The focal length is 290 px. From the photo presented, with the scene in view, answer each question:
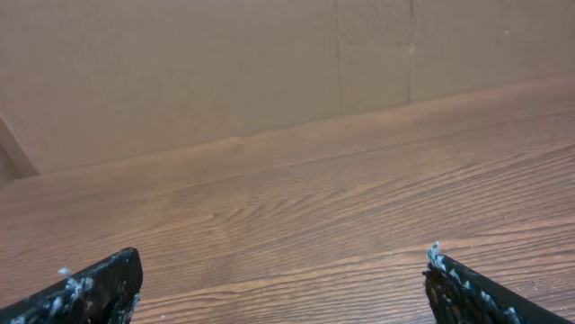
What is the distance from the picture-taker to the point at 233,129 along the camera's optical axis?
0.62 metres

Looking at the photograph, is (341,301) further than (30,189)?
No

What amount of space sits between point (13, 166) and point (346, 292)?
738 mm

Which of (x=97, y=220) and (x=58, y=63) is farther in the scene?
(x=58, y=63)

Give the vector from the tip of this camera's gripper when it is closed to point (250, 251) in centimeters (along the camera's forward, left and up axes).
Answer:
(23.8, 4.3, -6.8)

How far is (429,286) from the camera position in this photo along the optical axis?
95 millimetres

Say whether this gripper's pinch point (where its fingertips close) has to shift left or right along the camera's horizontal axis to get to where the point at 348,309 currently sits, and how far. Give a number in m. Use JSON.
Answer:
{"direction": "right", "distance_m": 0.054}

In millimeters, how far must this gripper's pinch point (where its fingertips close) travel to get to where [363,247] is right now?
238

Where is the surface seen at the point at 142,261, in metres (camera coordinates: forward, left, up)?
(0.348, 0.175, -0.119)

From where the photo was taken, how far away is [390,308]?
25.0cm

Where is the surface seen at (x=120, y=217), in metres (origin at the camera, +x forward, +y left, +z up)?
(0.438, 0.253, -0.083)

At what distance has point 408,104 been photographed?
2.021 ft

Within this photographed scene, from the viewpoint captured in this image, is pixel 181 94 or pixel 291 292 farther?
pixel 181 94

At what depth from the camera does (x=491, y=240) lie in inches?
11.46

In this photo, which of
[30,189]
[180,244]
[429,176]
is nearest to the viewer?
[180,244]

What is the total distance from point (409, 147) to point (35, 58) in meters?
0.68

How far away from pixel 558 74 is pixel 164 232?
2.730 ft

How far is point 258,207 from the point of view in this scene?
0.40 metres

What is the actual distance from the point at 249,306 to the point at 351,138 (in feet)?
1.14

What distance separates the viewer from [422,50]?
58.2cm

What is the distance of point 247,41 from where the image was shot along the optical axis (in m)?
0.55

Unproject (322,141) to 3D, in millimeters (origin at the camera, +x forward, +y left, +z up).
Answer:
(535, -63, 38)

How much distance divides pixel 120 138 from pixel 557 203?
0.72 metres

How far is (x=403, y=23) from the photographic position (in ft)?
1.82

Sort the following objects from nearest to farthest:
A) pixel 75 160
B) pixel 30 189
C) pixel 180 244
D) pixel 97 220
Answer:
pixel 180 244 < pixel 97 220 < pixel 30 189 < pixel 75 160

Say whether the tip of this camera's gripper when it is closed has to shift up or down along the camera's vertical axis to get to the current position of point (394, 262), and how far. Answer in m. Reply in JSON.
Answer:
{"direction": "down", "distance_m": 0.065}

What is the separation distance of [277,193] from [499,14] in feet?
1.83
